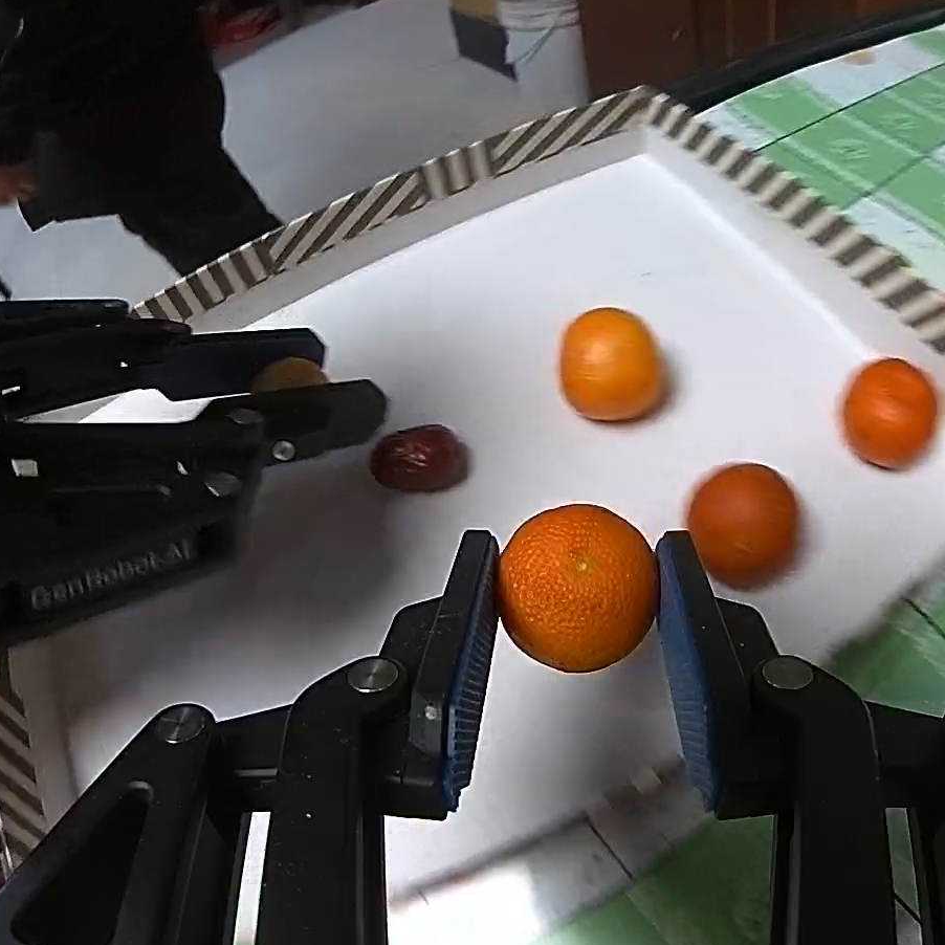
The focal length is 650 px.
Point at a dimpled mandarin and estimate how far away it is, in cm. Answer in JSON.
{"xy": [578, 588], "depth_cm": 10.6}
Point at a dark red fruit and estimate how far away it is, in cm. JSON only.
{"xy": [416, 459], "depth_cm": 18.7}
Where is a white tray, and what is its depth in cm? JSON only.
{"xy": [728, 263], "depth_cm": 24.5}
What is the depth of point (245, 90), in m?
2.476
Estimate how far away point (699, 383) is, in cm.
21.1
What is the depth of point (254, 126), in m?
2.178
